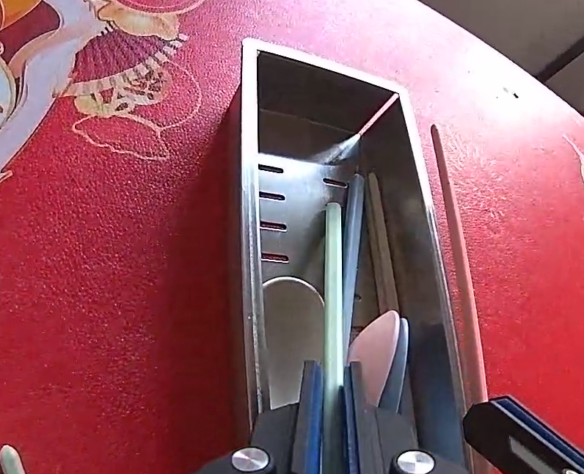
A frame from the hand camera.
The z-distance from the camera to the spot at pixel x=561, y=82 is 122 centimeters.
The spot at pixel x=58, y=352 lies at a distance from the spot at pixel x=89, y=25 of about 18 centimeters.
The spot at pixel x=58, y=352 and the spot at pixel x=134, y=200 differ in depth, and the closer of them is the spot at pixel x=58, y=352.
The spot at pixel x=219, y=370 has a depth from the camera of 18 centimeters.
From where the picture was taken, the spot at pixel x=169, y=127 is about 21 centimeters away.
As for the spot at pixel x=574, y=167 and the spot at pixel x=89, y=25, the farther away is the spot at pixel x=574, y=167.
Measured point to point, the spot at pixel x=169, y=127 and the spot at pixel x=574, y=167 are 40 centimeters apart.
